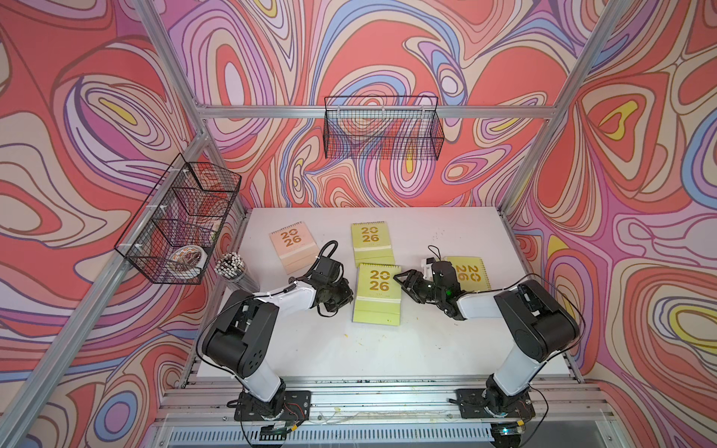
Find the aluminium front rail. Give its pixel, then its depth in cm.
(346, 412), 74.2 cm
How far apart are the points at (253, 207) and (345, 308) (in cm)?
66.8
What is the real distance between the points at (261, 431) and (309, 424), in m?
0.13
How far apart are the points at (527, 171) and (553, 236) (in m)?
0.30
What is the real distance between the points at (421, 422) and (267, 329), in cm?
53.2
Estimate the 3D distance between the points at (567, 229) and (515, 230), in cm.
31.3
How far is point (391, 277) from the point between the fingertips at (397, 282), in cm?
2.7
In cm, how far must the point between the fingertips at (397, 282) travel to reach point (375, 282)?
7.6
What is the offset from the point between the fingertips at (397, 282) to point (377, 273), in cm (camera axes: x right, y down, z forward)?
-6.7, -2.9, 2.4
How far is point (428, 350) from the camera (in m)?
0.84
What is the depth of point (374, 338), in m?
0.87
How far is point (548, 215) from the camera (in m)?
0.98
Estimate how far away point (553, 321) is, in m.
0.49
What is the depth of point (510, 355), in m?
0.58
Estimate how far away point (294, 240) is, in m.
1.10
